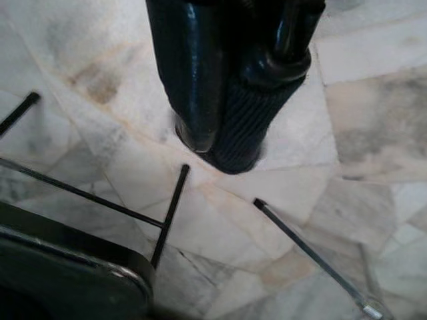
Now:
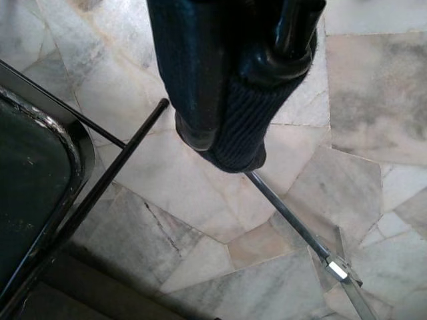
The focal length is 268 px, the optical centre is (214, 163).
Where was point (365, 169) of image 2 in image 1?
[376, 191]
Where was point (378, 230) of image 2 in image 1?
[395, 240]
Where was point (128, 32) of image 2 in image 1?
[144, 115]
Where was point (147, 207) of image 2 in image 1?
[182, 254]
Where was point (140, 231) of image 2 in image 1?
[179, 275]
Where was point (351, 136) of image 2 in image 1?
[359, 166]
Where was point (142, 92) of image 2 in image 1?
[164, 162]
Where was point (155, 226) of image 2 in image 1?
[191, 269]
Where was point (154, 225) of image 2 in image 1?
[190, 268]
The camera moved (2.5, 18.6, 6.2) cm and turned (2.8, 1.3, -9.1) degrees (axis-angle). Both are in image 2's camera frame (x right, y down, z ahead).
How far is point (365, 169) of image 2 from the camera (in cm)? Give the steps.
Match in image 1: (376, 191)
Lens distortion: small
With the camera's turn undone = (376, 191) rotated by (-2.8, -1.3, 9.1) degrees = (362, 229)
Parallax in y = 229 - 169 = 60 px
Pixels from centre = 229 - 163 = 66 px
Depth = (focal length * move down - pixels from centre * move ahead) / parallax = (268 * 18.6 - 66 * 6.2) / 60 = (4984.8 - 409.2) / 60 = 4575.6 / 60 = 76.3 cm
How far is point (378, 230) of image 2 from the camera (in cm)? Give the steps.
Match in image 1: (395, 240)
Lens distortion: small
With the camera's turn undone = (395, 240) rotated by (-2.8, -1.3, 9.1) degrees = (374, 281)
Parallax in y = 281 - 230 = 51 px
Pixels from centre = 281 - 163 = 118 px
Depth = (focal length * move down - pixels from centre * move ahead) / parallax = (268 * 18.6 - 118 * 6.2) / 51 = (4984.8 - 731.6) / 51 = 4253.2 / 51 = 83.4 cm
